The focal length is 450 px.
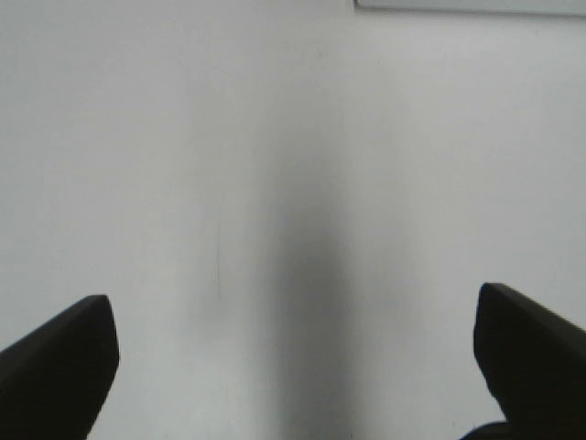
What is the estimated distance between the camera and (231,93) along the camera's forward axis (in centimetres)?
35.0

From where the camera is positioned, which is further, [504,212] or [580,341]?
[504,212]

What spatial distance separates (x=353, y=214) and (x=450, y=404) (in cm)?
14.7

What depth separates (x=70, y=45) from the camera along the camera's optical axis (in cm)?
34.8

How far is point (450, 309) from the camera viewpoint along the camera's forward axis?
1.078 ft

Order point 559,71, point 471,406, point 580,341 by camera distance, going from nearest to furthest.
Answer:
point 580,341
point 471,406
point 559,71

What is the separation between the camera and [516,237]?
345 mm

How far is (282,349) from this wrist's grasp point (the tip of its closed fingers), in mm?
203

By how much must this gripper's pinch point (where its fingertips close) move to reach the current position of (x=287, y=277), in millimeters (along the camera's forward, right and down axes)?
(202, -2, 23)

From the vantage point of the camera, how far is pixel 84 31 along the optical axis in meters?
0.351

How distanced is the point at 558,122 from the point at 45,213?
39.8cm

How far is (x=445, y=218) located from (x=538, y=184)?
0.268 ft

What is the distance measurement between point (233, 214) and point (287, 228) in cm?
4.1

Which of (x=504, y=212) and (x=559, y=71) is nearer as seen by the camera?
(x=504, y=212)

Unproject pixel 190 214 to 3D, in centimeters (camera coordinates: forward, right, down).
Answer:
(32.6, -7.3, 1.1)

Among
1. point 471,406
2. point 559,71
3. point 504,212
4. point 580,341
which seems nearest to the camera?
point 580,341

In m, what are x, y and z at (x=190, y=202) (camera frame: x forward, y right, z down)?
(0.329, -0.073, 0.001)

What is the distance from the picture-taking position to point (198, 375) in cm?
30.3

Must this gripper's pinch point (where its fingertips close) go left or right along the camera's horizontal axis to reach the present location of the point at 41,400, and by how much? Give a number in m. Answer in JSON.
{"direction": "left", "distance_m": 0.048}

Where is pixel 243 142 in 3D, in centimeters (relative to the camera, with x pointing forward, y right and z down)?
(34.2, -3.7, -4.4)

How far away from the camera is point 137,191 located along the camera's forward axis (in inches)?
12.87

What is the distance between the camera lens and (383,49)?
371mm

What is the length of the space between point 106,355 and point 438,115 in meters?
0.315

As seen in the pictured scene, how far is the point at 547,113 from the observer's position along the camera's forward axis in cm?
37.1

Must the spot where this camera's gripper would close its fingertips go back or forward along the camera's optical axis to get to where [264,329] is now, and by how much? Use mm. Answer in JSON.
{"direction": "forward", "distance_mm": 192}

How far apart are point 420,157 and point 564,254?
0.130 meters
